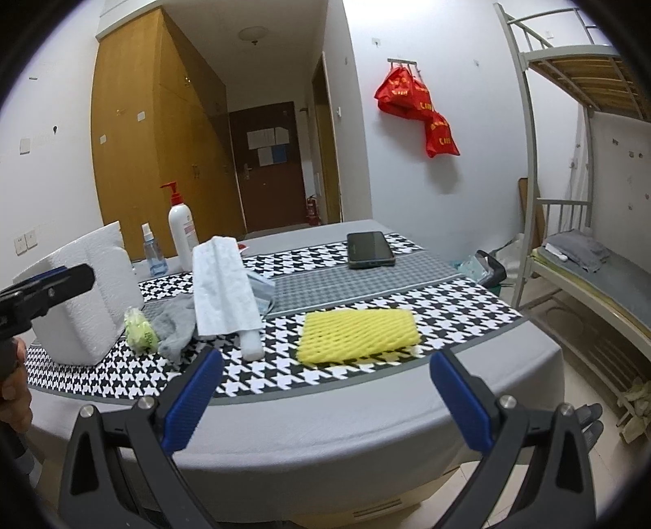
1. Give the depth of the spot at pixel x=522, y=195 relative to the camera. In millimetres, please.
about 1528 millimetres
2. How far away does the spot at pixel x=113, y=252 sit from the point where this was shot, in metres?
about 0.291 metres
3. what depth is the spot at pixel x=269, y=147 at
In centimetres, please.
about 348.1 centimetres
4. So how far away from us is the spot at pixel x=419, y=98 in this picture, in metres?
about 1.076 metres
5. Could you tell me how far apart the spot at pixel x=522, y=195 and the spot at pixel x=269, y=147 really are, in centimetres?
about 348.1 centimetres
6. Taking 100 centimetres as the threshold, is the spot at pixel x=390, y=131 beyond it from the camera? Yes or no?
yes
